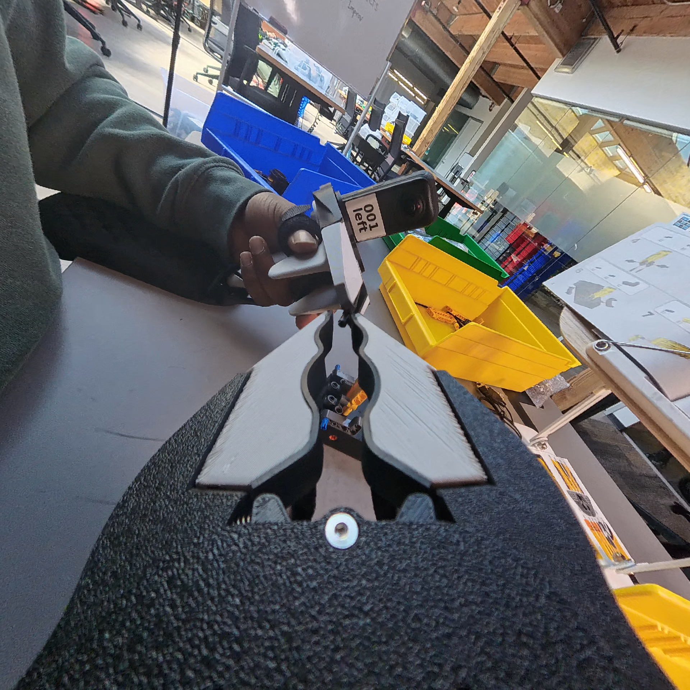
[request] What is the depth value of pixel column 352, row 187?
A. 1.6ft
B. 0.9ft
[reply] A. 1.6ft
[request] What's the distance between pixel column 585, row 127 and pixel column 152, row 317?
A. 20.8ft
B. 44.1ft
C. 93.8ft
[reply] A. 20.8ft
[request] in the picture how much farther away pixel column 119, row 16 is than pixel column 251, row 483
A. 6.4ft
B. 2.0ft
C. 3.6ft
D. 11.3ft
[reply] D. 11.3ft
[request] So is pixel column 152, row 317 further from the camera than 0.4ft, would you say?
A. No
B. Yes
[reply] B. Yes
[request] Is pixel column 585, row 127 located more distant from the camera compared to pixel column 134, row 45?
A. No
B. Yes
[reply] B. Yes
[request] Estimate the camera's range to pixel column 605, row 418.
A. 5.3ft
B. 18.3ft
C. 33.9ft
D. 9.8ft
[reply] D. 9.8ft
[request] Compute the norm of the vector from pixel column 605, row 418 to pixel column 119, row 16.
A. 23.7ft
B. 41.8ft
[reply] A. 23.7ft
